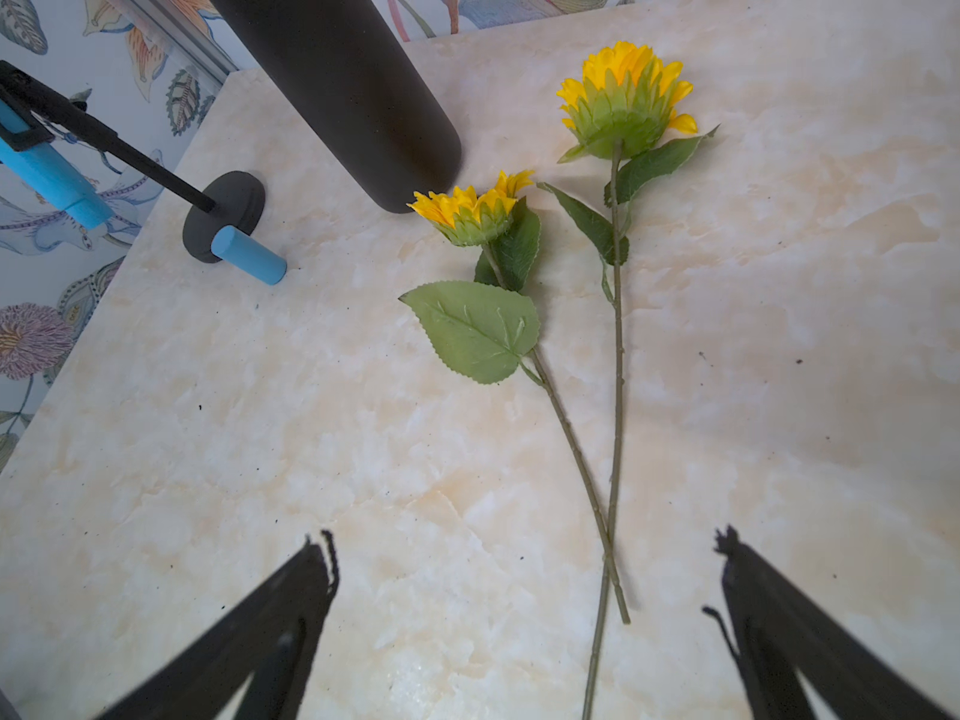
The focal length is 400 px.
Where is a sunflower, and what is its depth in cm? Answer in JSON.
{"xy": [623, 98], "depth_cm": 26.2}
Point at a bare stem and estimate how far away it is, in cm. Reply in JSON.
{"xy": [618, 361], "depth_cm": 25.6}
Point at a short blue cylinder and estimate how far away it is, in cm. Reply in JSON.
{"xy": [234, 246], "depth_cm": 36.9}
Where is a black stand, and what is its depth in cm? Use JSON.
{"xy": [231, 203], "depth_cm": 46.1}
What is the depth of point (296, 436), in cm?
33.8
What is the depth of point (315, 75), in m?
0.260
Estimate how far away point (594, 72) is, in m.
0.266
